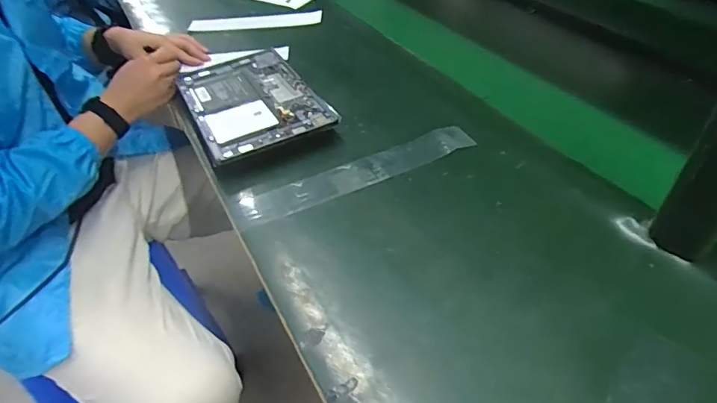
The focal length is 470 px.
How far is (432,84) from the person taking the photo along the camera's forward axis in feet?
2.258

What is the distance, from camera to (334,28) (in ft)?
2.860

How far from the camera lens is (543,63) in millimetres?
893

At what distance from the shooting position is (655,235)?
453 millimetres

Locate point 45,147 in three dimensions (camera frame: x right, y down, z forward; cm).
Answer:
(-39.7, -6.9, 59.3)

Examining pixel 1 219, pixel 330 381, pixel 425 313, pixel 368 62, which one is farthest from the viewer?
pixel 368 62

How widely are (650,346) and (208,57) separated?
0.765 metres

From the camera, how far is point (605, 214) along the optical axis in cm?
48.8

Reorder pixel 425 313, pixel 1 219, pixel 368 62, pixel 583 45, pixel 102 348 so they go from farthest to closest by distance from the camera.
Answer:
pixel 583 45
pixel 368 62
pixel 102 348
pixel 1 219
pixel 425 313

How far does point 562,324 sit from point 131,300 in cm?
56.3

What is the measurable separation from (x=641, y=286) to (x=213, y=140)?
0.499m

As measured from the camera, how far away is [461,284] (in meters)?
0.447

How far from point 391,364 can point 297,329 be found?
89mm

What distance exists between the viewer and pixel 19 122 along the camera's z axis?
2.032 feet

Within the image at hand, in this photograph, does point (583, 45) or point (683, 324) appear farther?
point (583, 45)

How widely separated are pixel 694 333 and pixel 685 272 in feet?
0.209

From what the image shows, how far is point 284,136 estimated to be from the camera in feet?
1.960

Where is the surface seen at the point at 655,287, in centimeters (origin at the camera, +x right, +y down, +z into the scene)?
(26.9, 7.8, 42.3)

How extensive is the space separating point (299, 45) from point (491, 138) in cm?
43.7

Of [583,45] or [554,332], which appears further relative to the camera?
[583,45]

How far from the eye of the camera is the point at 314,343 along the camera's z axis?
1.341 feet

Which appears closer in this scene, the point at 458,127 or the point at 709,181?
the point at 709,181

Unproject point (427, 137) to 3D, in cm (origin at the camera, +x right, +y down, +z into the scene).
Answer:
(9.0, -8.3, 60.8)
